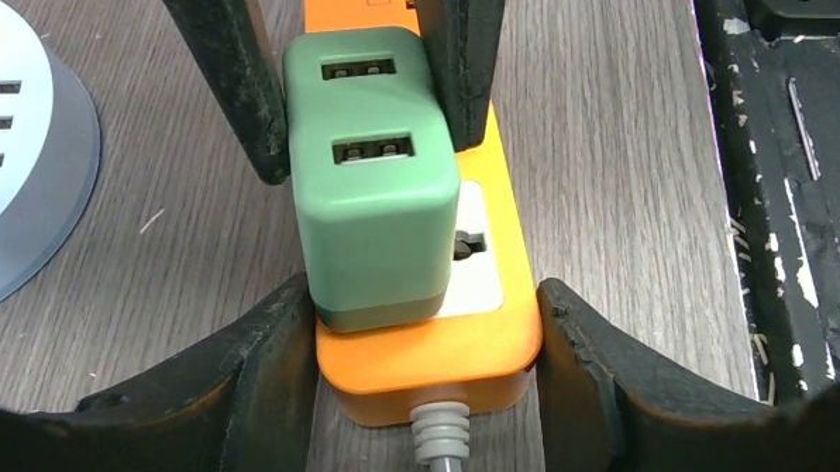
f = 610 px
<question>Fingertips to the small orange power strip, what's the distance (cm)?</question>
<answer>Around 3.0cm, I'd say.</answer>
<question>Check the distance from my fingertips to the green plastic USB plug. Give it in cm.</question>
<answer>6.3cm, roughly.</answer>
